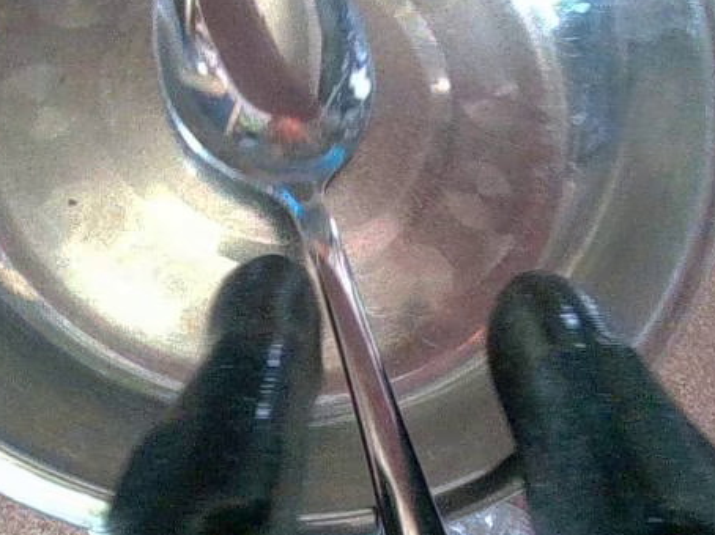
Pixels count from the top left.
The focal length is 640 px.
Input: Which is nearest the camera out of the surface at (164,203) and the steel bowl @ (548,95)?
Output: the surface at (164,203)
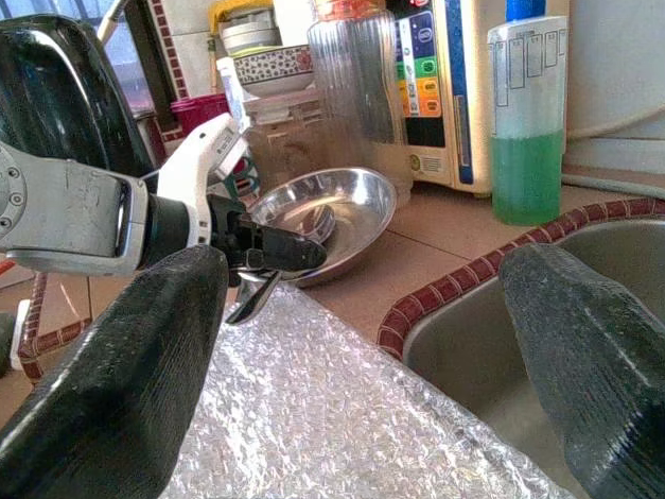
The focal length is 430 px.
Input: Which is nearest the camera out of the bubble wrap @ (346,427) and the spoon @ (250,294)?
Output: the bubble wrap
